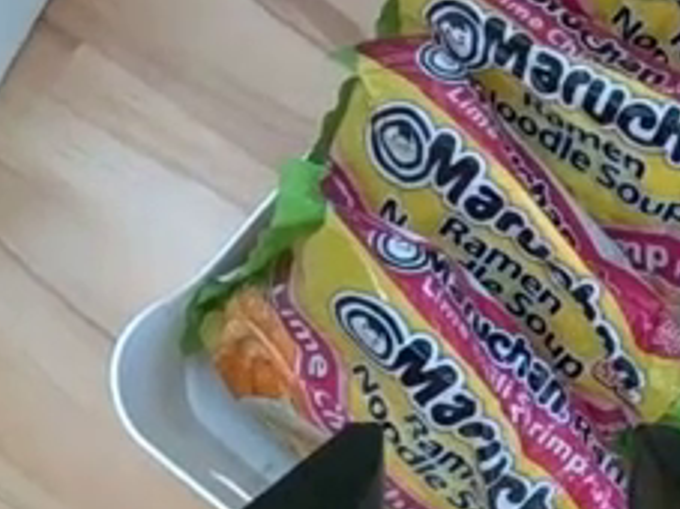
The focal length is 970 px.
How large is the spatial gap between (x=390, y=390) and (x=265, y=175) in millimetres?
131

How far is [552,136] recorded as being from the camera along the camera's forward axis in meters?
0.255

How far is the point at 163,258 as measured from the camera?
1.102 ft

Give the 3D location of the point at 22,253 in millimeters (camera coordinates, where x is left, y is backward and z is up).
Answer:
(105, -334, 0)

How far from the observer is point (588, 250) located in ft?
0.798

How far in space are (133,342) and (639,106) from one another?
14.0 cm

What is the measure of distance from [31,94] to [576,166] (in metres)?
0.192

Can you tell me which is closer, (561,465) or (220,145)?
(561,465)

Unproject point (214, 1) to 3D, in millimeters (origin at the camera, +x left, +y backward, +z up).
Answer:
(43, -351, 89)

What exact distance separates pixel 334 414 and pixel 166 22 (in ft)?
0.544

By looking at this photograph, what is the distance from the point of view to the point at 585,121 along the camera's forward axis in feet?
0.792

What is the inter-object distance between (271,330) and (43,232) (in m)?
0.112

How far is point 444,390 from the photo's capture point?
0.221 meters

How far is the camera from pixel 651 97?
229 mm

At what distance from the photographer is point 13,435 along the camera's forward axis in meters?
0.324

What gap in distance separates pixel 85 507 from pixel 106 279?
76 mm

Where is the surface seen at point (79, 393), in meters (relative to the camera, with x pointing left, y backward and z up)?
(0.086, -0.328, -0.047)

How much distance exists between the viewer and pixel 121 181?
34.0 cm

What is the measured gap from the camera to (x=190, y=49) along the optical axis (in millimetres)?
348
